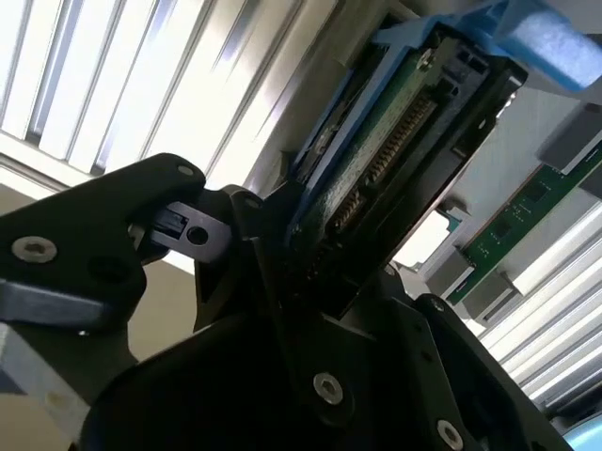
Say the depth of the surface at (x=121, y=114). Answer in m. 0.221 m
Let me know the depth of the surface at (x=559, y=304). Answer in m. 0.294 m
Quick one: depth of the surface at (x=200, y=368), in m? 0.067 m
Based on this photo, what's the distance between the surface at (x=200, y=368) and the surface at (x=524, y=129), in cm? 22.8 cm
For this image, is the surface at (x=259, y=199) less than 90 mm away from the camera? No
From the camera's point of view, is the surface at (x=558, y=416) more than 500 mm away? No
